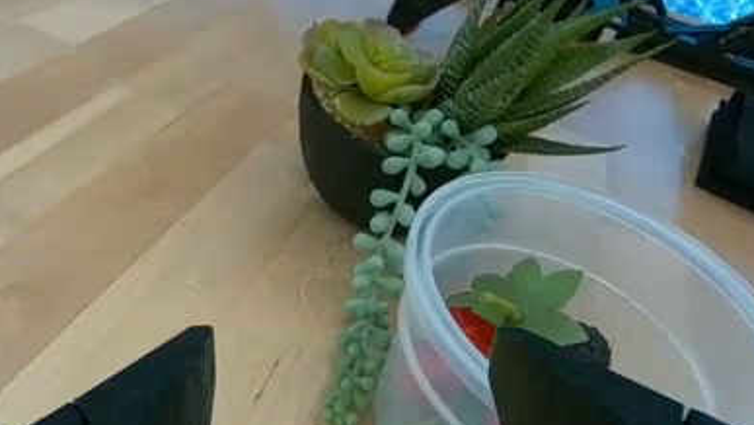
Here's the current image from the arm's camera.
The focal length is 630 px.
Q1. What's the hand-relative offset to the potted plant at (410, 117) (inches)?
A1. 1.7 right, then 0.6 up, then 6.9 forward

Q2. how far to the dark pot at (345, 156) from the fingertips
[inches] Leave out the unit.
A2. 7.1

